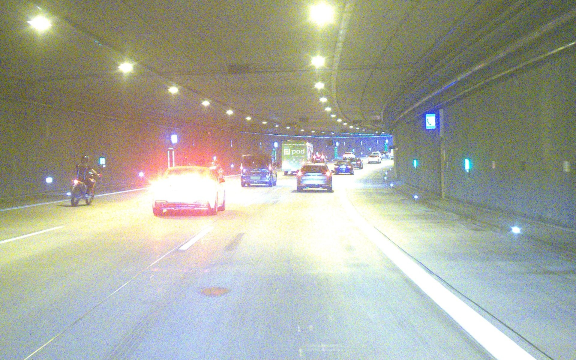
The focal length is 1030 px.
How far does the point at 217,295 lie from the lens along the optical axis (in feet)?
39.0

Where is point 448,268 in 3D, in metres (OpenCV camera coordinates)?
(2.37, 1.34, 15.07)

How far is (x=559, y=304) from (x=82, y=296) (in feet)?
17.2

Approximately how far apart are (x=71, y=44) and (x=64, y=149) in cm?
1496

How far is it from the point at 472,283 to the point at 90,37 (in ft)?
58.2

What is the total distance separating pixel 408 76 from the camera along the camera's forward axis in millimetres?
45246

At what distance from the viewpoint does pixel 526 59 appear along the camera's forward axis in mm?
24659

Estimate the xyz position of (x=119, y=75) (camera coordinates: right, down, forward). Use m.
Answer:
(-6.40, -3.85, 39.43)

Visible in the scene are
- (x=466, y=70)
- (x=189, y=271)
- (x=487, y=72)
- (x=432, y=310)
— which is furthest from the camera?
(x=466, y=70)

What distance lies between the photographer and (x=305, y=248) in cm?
1819

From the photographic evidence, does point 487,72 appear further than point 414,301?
Yes

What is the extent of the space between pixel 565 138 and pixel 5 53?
719 inches

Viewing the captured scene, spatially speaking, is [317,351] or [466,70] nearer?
[317,351]

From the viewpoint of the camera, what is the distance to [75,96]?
1826 inches

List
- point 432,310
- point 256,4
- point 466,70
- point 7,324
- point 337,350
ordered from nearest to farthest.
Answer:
1. point 337,350
2. point 7,324
3. point 432,310
4. point 256,4
5. point 466,70

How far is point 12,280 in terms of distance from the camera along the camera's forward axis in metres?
13.0

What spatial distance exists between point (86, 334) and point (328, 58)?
86.5 ft

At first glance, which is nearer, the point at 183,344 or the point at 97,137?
the point at 183,344

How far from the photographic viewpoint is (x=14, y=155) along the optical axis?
37201 millimetres

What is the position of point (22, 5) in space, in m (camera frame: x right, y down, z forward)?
(-5.78, -3.71, 22.55)

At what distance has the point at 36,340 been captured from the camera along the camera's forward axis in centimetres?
863

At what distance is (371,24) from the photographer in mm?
27297

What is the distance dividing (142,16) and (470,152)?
46.3 ft
